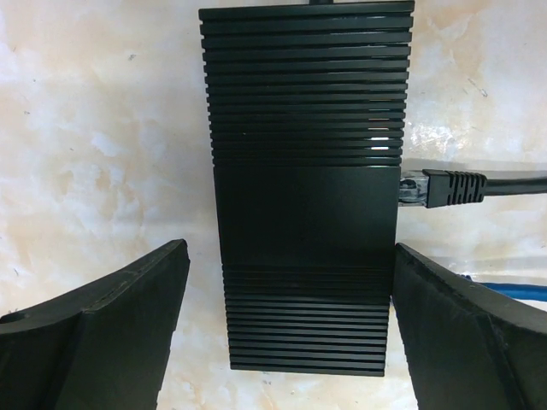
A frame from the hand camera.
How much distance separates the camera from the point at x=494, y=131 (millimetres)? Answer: 140 millimetres
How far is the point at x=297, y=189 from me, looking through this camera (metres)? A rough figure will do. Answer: 0.13 metres
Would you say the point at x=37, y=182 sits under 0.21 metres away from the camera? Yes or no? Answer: yes
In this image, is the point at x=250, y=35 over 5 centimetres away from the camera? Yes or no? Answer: yes
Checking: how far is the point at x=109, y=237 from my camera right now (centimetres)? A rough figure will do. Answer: 18 centimetres
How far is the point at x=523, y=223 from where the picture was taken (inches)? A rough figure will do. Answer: 6 inches
